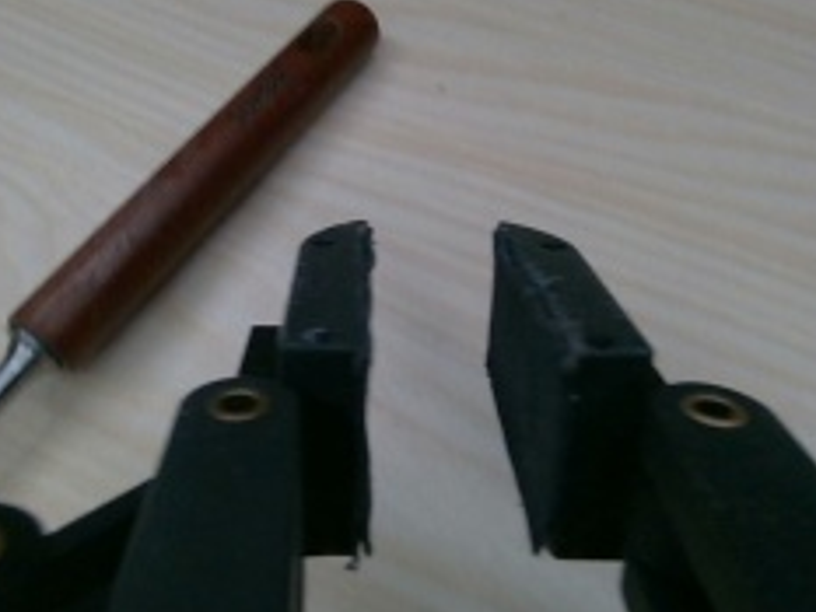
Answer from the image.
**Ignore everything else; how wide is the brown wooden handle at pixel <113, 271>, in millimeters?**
18 mm

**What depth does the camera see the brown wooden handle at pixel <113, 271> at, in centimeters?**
16.3 cm

